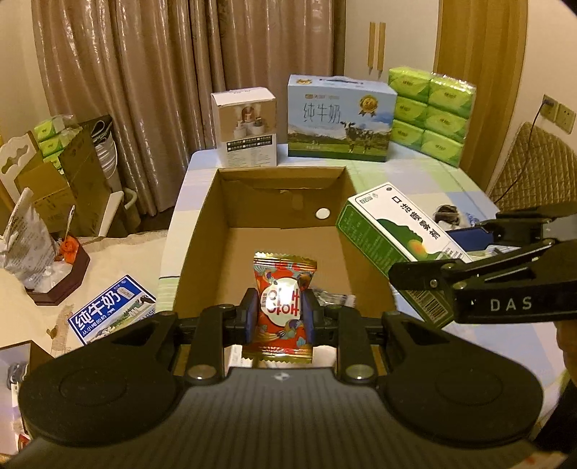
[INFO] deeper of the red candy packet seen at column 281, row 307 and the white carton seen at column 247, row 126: The white carton
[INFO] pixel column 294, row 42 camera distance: 1226 mm
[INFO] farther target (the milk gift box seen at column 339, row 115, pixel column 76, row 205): Pixel column 76, row 205
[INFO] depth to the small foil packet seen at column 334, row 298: 361 mm
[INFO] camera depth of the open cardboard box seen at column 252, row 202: 469 mm
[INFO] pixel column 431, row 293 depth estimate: 150 mm
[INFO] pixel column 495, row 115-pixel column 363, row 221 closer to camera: Pixel column 363, row 221
